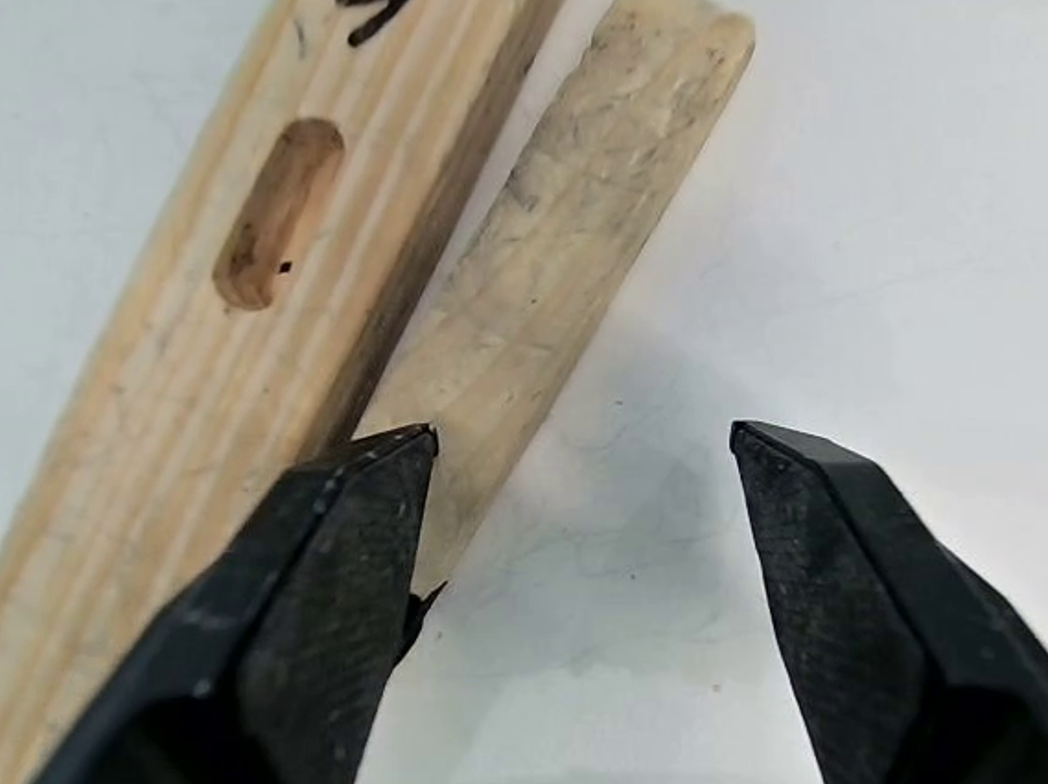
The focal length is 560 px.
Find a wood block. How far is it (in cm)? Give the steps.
Position in the image: (483, 367)
Edges: (473, 240), (600, 317)
Size in pixels = sqrt((600 - 473)^2 + (317 - 240)^2) = 149 px
Actual size: about 2.7 cm
Depth = focal length * actual size / size in pixels = 560 * 2.7 / 149 = 10.1 cm
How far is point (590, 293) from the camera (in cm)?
10.2
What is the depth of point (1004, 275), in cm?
10.6
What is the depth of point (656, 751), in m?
0.107
